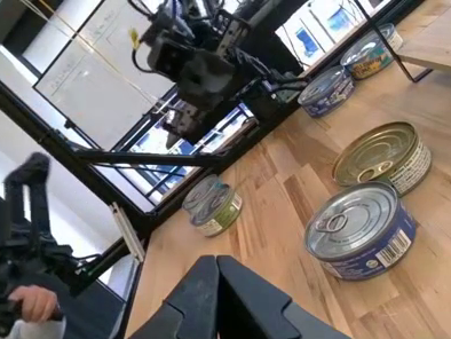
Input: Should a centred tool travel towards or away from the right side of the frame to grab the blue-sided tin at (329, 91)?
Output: towards
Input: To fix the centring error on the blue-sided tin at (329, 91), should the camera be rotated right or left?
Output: right
